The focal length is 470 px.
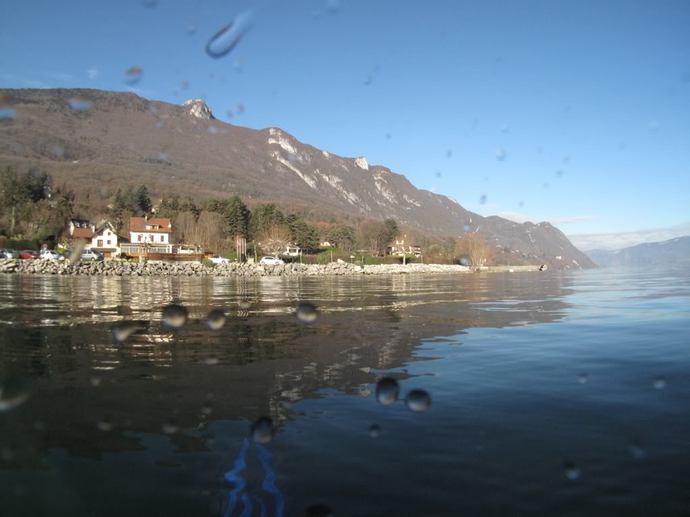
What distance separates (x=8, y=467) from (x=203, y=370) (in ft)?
9.96

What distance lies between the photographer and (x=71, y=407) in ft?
16.9

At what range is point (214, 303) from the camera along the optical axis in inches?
667

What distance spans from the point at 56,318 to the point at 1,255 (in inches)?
1945

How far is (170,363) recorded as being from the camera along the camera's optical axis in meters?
7.19

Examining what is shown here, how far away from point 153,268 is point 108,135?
2928 cm

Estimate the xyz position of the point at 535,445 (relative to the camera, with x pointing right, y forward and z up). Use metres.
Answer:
(1.70, 4.19, -1.67)

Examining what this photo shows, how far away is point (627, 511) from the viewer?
10.4 feet

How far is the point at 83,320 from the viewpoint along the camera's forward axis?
11344mm

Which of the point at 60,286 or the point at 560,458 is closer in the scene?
the point at 560,458

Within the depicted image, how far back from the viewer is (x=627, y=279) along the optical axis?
4225 cm

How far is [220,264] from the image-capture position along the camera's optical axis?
60688 millimetres

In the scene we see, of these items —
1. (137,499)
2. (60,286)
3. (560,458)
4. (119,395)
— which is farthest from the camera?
(60,286)

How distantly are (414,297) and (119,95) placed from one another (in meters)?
24.1

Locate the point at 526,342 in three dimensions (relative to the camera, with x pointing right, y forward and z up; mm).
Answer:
(3647, 9430, -1685)

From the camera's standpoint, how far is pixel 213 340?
29.8 ft

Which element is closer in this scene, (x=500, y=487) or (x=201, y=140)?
(x=500, y=487)

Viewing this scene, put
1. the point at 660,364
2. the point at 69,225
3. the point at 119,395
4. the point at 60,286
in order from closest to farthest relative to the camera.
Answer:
the point at 119,395, the point at 660,364, the point at 60,286, the point at 69,225

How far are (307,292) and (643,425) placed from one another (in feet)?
65.7

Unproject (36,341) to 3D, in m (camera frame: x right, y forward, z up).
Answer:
(-5.66, 8.62, -1.53)

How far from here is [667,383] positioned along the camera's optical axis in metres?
6.35

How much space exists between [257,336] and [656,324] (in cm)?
993

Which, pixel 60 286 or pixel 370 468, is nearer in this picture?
pixel 370 468
